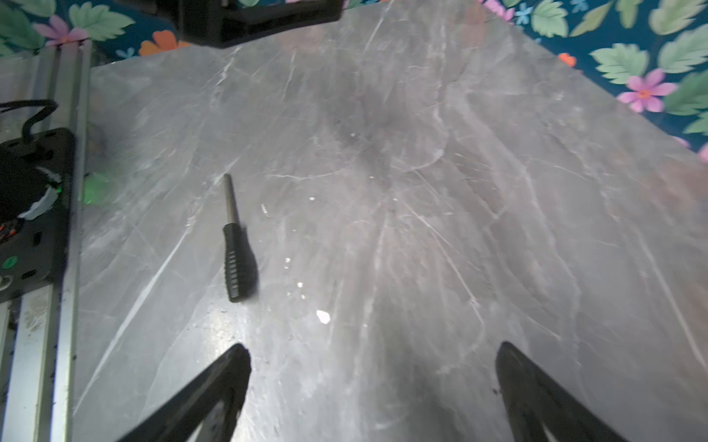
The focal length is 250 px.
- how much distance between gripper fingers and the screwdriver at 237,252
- About 181 millimeters.
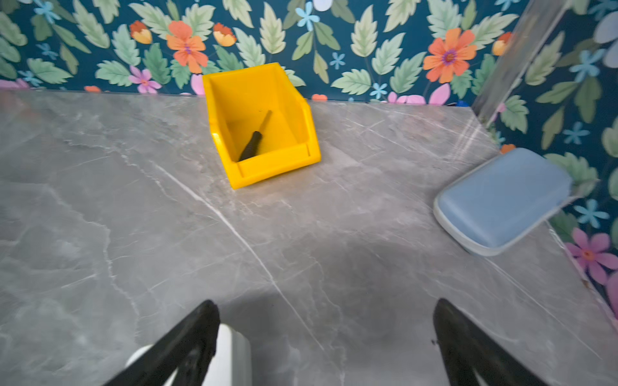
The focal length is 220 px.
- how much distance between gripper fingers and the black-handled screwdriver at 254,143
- About 274 millimeters.
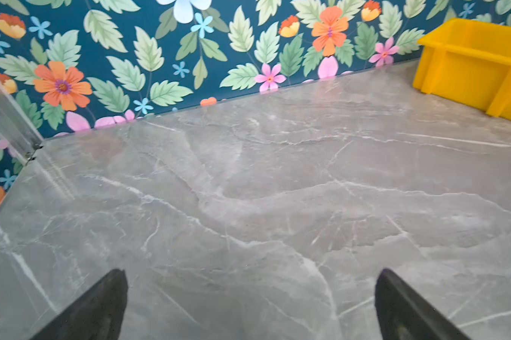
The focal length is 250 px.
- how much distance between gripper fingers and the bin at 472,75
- About 430 millimeters.
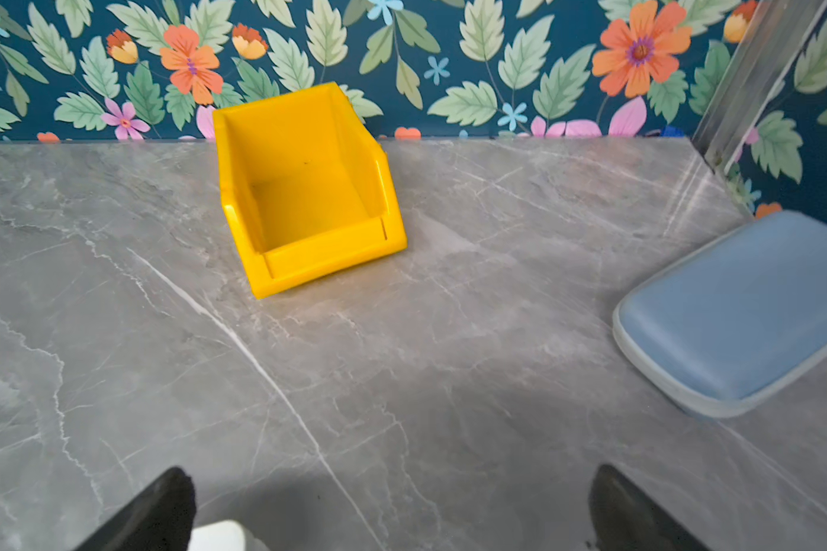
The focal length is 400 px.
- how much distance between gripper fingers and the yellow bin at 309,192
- About 329 millimeters.
